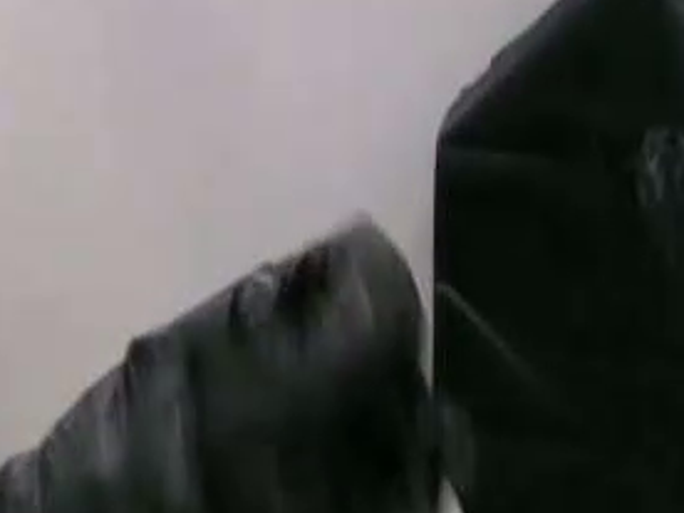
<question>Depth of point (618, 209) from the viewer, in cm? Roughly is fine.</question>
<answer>around 43 centimetres</answer>
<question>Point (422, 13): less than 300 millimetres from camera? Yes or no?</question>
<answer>no</answer>
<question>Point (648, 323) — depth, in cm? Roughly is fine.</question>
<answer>around 44 centimetres</answer>
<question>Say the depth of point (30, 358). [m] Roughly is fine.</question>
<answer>around 0.76 metres</answer>
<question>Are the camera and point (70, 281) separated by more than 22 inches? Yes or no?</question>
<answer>yes</answer>
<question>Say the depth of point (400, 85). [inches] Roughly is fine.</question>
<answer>around 20 inches</answer>
